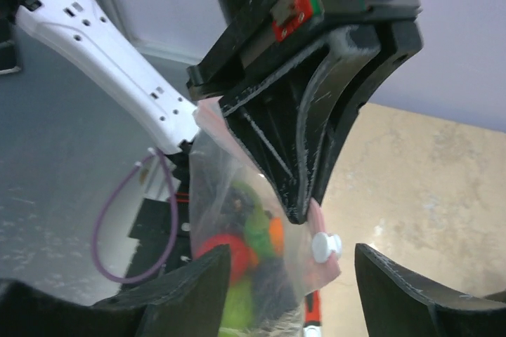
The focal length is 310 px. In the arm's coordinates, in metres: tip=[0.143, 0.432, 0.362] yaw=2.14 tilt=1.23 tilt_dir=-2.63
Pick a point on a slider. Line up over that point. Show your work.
Slider: pixel (325, 247)
Where the gripper would land: (251, 306)
Offset right in the image ≈ 0.018 m
Offset up in the image ≈ 0.002 m
Image right, in the arm's axes = (cos(yaw), sin(yaw)) = (cos(2.14), sin(2.14)) = (-0.539, 0.842)
Image up, in the arm's axes = (-sin(yaw), cos(yaw)) = (-0.842, -0.539)
Move = offset right · image right + offset up · image up = 0.018 · (-0.539, 0.842) + 0.002 · (-0.842, -0.539) = (-0.011, 0.014) m
Target = tip + move = (0.143, 0.432) + (-0.011, 0.014) = (0.132, 0.446) m
Distance to move = √((-0.011)² + 0.014²) = 0.018 m
Lined up already (within 0.02 m)? 0.018 < 0.02, so yes
